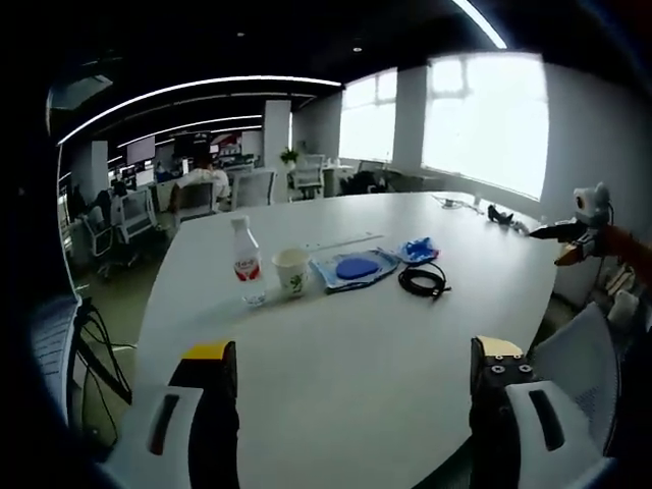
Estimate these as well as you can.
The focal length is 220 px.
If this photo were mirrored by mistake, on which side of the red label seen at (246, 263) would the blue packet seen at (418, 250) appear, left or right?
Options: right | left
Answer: left
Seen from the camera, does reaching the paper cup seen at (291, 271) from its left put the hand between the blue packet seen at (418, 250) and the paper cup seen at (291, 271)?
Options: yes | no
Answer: no
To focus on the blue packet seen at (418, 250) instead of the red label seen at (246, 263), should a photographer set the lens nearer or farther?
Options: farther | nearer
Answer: farther
